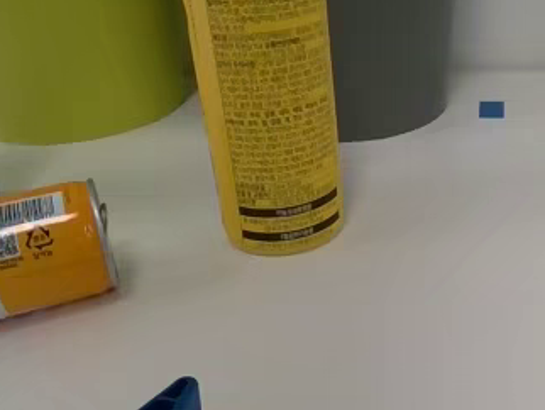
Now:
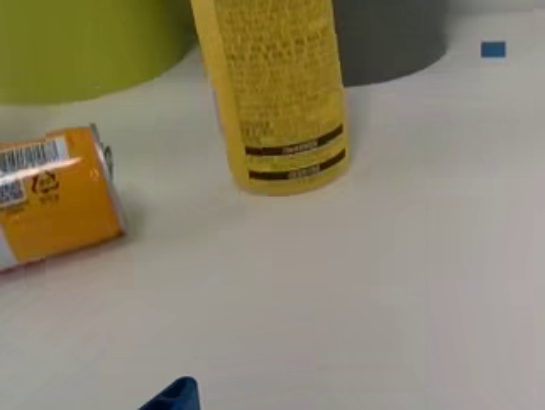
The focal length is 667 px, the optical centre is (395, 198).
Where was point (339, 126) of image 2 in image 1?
[333, 189]
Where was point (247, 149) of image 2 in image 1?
[242, 210]
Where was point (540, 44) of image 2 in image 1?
[538, 107]
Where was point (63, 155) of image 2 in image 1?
[59, 210]
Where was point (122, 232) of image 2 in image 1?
[114, 288]
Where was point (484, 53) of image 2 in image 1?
[482, 113]
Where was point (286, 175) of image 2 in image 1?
[280, 236]
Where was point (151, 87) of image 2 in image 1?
[153, 132]
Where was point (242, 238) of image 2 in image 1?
[232, 299]
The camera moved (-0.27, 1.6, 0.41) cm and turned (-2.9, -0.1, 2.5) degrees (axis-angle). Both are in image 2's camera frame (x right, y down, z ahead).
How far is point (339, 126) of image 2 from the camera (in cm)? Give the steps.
Same point in image 1: (333, 189)
Lens distortion: small
Without the rotation = (333, 189) rotated by (2.9, 0.1, -2.5) degrees = (333, 158)
Shift in y = 158 − 126 = 32 px
Pixels from centre = 158 − 198 = -40 px
Depth = (focal length × move down − pixels from centre × move ahead) ÷ shift = (667 × 1.6 − (-40) × 0.41) ÷ 32 = (1067.2 − (-16.4)) ÷ 32 = 1083.6 ÷ 32 = 33.9 cm
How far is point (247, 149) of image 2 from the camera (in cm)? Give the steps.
Same point in image 1: (242, 210)
Lens distortion: small
Without the rotation = (242, 210) rotated by (2.9, 0.1, -2.5) degrees = (243, 183)
Shift in y = 183 − 149 = 34 px
Pixels from centre = 183 − 198 = -15 px
Depth = (focal length × move down − pixels from centre × move ahead) ÷ shift = (667 × 1.6 − (-15) × 0.41) ÷ 34 = (1067.2 − (-6.15)) ÷ 34 = 1073.35 ÷ 34 = 31.6 cm
